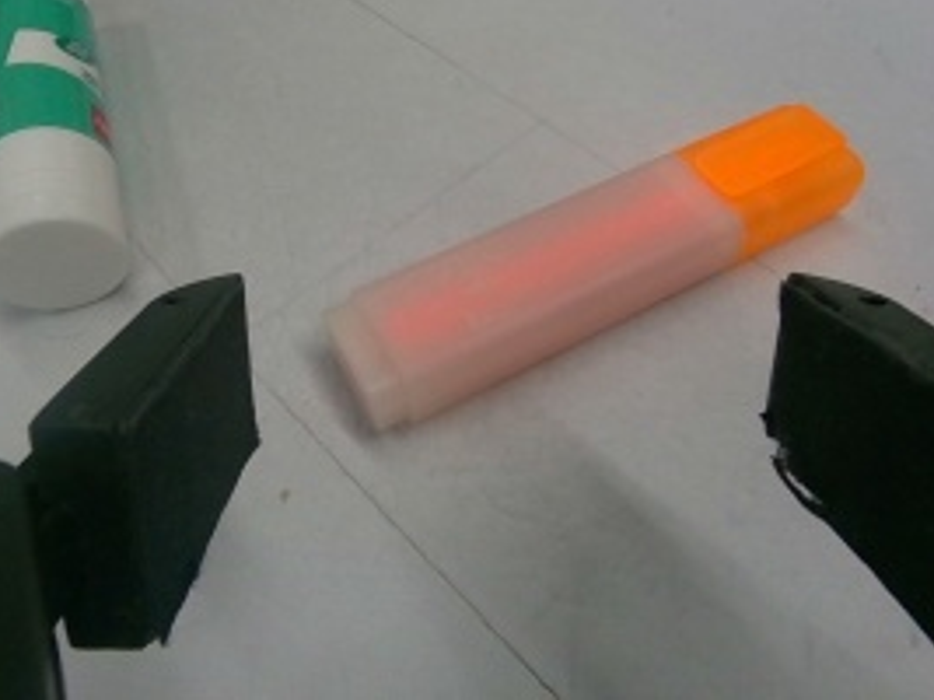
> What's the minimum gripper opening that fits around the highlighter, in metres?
0.026m.
